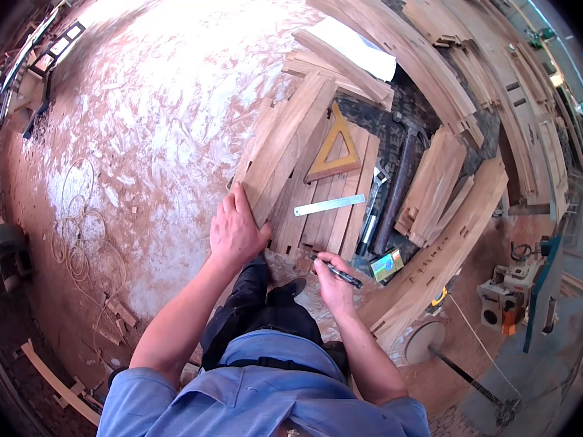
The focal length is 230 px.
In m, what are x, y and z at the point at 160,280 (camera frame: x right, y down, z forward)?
(-0.824, 0.391, 1.205)

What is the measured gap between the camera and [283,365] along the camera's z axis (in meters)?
0.301

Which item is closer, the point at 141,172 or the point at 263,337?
the point at 263,337

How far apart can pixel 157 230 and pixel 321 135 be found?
45.36 inches

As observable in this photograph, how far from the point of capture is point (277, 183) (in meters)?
0.434

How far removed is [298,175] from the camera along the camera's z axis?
500mm

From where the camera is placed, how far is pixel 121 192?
1156 millimetres

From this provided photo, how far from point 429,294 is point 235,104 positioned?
4.432 feet

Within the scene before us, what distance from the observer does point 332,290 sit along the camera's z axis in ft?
1.268

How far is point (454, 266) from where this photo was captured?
0.486m

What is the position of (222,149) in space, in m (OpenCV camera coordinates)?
(-0.397, -0.404, 1.217)

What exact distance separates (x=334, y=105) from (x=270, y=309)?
0.573 m

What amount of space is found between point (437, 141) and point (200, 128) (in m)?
1.223

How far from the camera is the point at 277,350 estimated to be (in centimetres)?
33.5

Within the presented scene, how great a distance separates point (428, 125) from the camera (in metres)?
0.587

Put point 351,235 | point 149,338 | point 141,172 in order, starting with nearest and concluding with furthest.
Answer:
point 149,338 < point 351,235 < point 141,172

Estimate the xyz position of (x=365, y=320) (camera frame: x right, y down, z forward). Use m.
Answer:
(0.190, 0.260, 0.509)

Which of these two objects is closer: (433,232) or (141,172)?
(433,232)

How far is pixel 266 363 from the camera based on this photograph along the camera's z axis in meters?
0.299

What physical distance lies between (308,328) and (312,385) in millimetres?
284

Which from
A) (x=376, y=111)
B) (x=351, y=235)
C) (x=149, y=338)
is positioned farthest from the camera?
(x=376, y=111)

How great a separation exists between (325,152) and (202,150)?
961 mm
